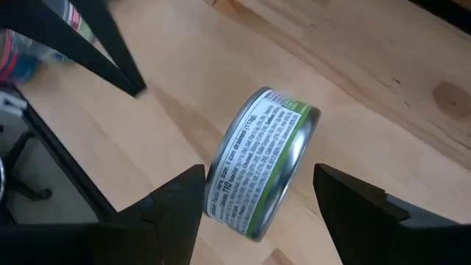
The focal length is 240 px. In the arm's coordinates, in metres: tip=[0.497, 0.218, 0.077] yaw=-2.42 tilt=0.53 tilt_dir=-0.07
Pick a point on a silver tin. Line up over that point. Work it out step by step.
Silver tin: at (275, 193)
Spot straight below the gripper: (262, 173)
Offset right in the picture ~ 0.006 m
Offset up in the picture ~ -0.008 m
Picture right, in the arm's axes = (cos(yaw), sin(yaw)) = (cos(-2.42), sin(-2.42)) = (-0.751, -0.661)
Picture up, in the arm's axes = (-sin(yaw), cos(yaw)) = (0.661, -0.751)
Move = offset right * picture right + offset up * picture up = 0.006 * (-0.751, -0.661) + (-0.008) * (0.661, -0.751) = (-0.010, 0.002) m
New position = tip + move = (0.497, 0.218) + (-0.010, 0.002) = (0.487, 0.220) m
Length of the move = sqrt((-0.010)**2 + 0.002**2) = 0.010 m
Lined up already (within 0.02 m)? 0.010 < 0.02, so yes
